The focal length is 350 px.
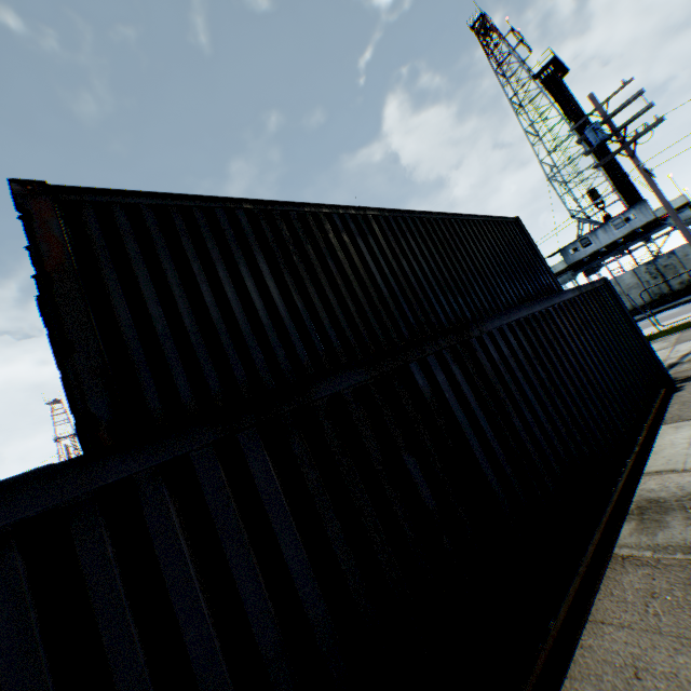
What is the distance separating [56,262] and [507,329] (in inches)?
206

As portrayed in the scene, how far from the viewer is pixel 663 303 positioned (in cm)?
2564

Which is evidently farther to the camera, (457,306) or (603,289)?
(603,289)

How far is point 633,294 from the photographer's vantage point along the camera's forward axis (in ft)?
88.2

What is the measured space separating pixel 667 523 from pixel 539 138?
140 feet

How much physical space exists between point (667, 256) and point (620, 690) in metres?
32.3

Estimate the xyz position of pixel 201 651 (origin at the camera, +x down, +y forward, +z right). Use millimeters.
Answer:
(1497, 1689, -705)

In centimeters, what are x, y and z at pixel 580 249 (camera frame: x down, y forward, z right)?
(-877, 3172, 2156)

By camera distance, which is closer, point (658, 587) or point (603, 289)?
point (658, 587)

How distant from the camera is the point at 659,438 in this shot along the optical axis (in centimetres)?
598

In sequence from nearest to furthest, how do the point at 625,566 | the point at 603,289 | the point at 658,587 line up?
the point at 658,587 < the point at 625,566 < the point at 603,289

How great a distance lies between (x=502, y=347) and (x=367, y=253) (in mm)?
2835

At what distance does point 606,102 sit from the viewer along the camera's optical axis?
1346 cm

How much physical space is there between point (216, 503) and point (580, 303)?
7515 millimetres

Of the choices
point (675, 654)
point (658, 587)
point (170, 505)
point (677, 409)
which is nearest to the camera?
point (170, 505)

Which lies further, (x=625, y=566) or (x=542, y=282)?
(x=542, y=282)

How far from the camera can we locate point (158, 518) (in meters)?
1.80

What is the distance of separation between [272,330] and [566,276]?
125 ft

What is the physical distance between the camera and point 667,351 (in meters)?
11.6

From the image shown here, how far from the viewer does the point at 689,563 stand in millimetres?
3314

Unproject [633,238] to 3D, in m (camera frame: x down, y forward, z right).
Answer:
(-9.78, 31.44, 26.18)

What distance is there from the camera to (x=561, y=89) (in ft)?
112

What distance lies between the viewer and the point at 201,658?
1680 mm
